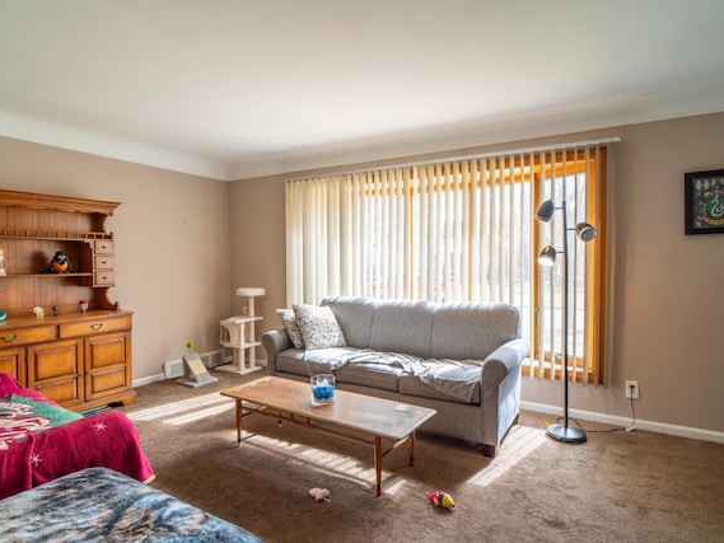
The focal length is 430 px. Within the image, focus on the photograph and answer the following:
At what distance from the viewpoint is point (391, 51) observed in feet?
8.16

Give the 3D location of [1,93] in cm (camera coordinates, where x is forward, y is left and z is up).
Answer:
(312, 261, 129)

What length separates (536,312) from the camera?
3.64m

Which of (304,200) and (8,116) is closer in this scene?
(8,116)

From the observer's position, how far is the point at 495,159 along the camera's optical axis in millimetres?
3774

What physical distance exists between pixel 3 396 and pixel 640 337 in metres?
4.23

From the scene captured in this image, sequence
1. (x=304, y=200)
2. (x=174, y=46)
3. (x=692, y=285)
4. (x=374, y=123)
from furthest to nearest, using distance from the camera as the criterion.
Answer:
(x=304, y=200) > (x=374, y=123) > (x=692, y=285) > (x=174, y=46)

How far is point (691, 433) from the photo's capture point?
10.3 feet

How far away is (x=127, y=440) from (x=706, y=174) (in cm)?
396

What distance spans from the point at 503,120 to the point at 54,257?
13.5 ft

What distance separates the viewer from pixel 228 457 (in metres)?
2.84

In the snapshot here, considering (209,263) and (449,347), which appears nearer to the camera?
(449,347)

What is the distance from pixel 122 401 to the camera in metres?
3.84

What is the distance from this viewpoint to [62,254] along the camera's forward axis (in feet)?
12.5

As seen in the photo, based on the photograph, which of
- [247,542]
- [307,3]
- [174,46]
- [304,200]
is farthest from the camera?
[304,200]

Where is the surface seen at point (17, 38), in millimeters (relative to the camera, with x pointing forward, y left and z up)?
(2336, 1872, 1265)

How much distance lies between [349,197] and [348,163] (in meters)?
0.39

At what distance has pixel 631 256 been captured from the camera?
10.9ft

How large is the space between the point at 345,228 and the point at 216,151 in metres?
1.71

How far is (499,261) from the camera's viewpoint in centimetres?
377

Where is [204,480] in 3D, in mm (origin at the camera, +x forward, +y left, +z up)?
(2556, 938, -1240)

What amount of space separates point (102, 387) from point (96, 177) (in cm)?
200

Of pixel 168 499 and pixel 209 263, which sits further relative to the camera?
pixel 209 263
